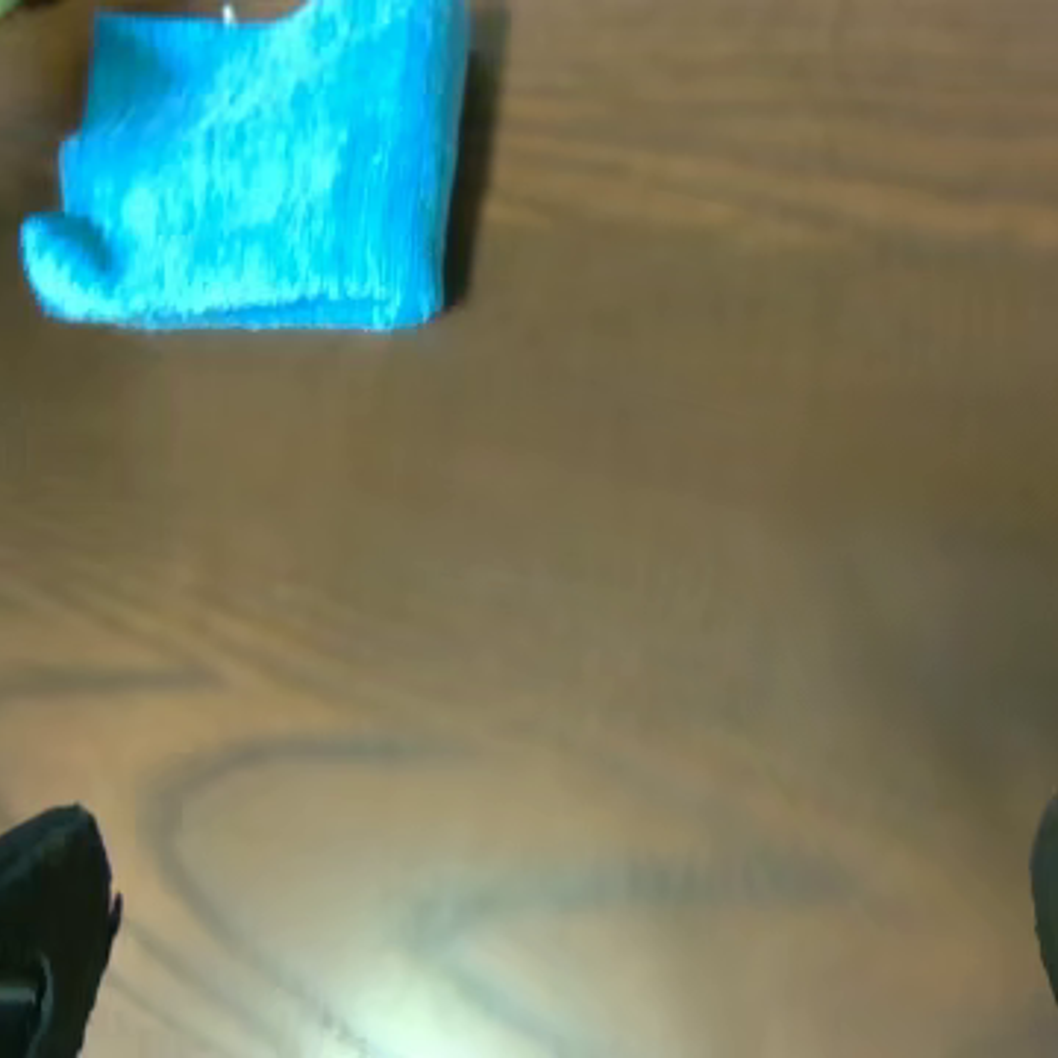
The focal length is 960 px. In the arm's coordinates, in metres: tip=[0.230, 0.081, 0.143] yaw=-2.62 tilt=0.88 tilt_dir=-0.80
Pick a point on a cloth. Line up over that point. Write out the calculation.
Cloth: pixel (260, 148)
Going straight down, the gripper lands at: (740, 918)
Offset right in the image ≈ -0.142 m
Offset up in the image ≈ 0.247 m
Image right, in the arm's axes = (cos(yaw), sin(yaw)) = (cos(-2.62), sin(-2.62)) = (-0.867, -0.498)
Image up, in the arm's axes = (-sin(yaw), cos(yaw)) = (0.498, -0.867)
Move = offset right × image right + offset up × image up = -0.142 × (-0.867, -0.498) + 0.247 × (0.498, -0.867) = (0.246, -0.143) m
Goal = tip + move = (0.230, 0.081) + (0.246, -0.143) = (0.476, -0.062) m
Distance to move = √(0.246² + (-0.143)²) = 0.285 m
Lined up before the move (within 0.02 m)? 0.285 ≥ 0.02, so no
